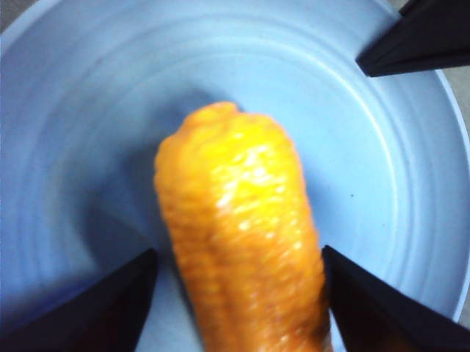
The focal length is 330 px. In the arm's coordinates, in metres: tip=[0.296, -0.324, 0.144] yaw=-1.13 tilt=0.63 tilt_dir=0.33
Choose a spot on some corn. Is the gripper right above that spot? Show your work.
Corn: pixel (235, 242)
Where the gripper would land: (243, 256)
Offset right in the picture ≈ -0.005 m
Offset up in the picture ≈ 0.003 m
Picture right, in the arm's axes = (cos(yaw), sin(yaw)) = (cos(-1.13), sin(-1.13)) = (0.427, -0.904)
Picture up, in the arm's axes = (-sin(yaw), cos(yaw)) = (0.904, 0.427)
Move = offset right × picture right + offset up × picture up = -0.005 × (0.427, -0.904) + 0.003 × (0.904, 0.427) = (0.001, 0.006) m
Target = tip + move = (0.296, -0.324) + (0.001, 0.006) = (0.297, -0.318) m
Length of the move = √(0.001² + 0.006²) = 0.006 m
Lined up (within 0.02 m)? 0.006 < 0.02, so yes
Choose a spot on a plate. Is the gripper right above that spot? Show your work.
Plate: pixel (367, 147)
Where the gripper would land: (243, 256)
Offset right in the picture ≈ 0.061 m
Offset up in the picture ≈ 0.051 m
Picture right, in the arm's axes = (cos(yaw), sin(yaw)) = (cos(-1.13), sin(-1.13)) = (0.427, -0.904)
Picture up, in the arm's axes = (-sin(yaw), cos(yaw)) = (0.904, 0.427)
Move = offset right × picture right + offset up × picture up = 0.061 × (0.427, -0.904) + 0.051 × (0.904, 0.427) = (0.072, -0.033) m
Target = tip + move = (0.296, -0.324) + (0.072, -0.033) = (0.368, -0.357) m
Length of the move = √(0.072² + (-0.033)²) = 0.079 m
Lined up (within 0.02 m)? 0.079 ≥ 0.02, so no
